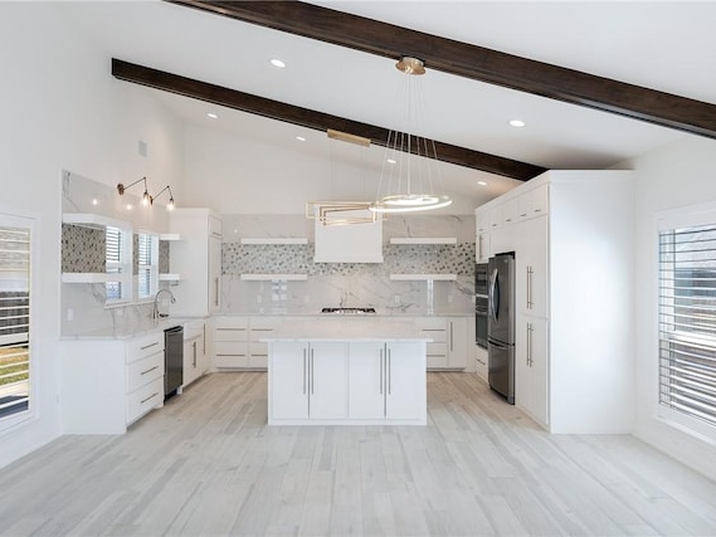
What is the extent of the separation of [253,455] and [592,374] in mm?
2990

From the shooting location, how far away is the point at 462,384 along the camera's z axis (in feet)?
22.0

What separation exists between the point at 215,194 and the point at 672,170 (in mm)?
5996

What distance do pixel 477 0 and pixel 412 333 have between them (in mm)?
2789

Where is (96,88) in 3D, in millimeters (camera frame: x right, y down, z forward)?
(-2647, -1818, 5219)

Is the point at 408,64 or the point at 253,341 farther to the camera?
the point at 253,341

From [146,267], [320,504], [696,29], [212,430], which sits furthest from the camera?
[146,267]

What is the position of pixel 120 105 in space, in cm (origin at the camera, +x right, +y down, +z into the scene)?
(-265, -182, 575)

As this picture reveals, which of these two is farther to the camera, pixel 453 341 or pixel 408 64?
pixel 453 341

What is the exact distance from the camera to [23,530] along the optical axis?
2783mm

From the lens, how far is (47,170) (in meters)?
4.36

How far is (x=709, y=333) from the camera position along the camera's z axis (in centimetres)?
380

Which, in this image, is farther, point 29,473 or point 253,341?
point 253,341

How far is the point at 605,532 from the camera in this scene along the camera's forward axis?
2.85m

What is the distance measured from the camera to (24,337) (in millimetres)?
4032

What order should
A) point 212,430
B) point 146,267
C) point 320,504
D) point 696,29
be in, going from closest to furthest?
point 696,29 < point 320,504 < point 212,430 < point 146,267

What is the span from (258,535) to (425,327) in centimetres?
505

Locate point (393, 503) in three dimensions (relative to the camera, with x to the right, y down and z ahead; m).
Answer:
(0.21, 1.43, 3.17)

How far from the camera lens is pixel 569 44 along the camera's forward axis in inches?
123

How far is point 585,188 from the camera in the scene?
4.69 meters

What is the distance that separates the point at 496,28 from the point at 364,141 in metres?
2.75

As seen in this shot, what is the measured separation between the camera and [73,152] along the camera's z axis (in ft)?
15.7

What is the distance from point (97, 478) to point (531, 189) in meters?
4.41
